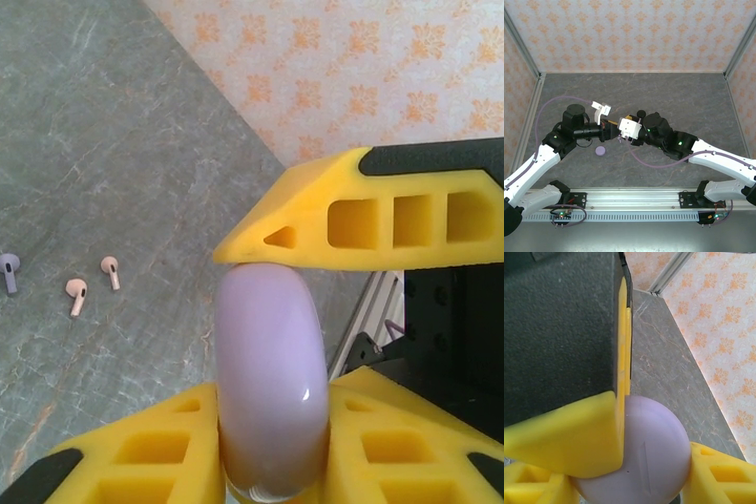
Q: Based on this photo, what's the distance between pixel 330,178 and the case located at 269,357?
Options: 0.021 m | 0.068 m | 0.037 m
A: 0.037 m
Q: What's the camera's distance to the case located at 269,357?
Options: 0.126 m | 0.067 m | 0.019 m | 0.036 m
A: 0.067 m
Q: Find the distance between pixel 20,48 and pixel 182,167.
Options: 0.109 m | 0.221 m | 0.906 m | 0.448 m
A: 0.221 m
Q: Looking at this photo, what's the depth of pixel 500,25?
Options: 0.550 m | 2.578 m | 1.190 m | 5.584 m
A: 0.550 m
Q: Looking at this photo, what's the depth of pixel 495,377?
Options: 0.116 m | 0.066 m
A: 0.116 m
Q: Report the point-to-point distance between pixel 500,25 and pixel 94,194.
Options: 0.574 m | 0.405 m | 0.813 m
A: 0.574 m
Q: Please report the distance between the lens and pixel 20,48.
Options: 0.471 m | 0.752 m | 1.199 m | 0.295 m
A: 0.471 m
